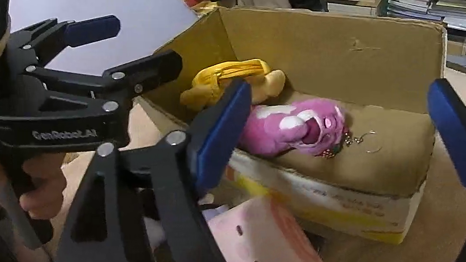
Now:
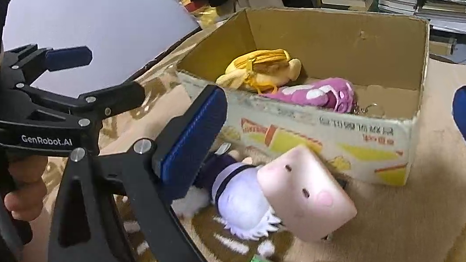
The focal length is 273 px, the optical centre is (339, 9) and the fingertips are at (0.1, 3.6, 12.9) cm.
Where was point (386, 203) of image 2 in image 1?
out of view
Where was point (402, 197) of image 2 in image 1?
[393, 258]
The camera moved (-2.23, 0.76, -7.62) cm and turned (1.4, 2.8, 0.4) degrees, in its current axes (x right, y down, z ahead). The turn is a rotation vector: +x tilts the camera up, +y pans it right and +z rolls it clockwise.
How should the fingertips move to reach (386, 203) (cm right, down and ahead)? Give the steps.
Match in image 1: out of view, so can't triangulate
Depth by eye ≈ 20.8 cm
Right of the camera ≈ 4.5 cm
Down from the camera ≈ 18.5 cm
Offset = (right, down, depth) − fingertips = (4.5, 18.5, 20.8) − (0.1, 3.6, 12.9) = (4.4, 14.9, 7.9) cm
Between the fingers? no
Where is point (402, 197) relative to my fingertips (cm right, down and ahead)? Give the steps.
Match in image 1: (393, 258)
Lens distortion: too large to triangulate
Depth by eye ≈ 21.2 cm
Right of the camera ≈ 6.1 cm
Down from the camera ≈ 18.1 cm
Offset = (right, down, depth) − fingertips = (6.1, 18.1, 21.2) − (0.1, 3.6, 12.9) = (6.0, 14.5, 8.3) cm
Between the fingers? no
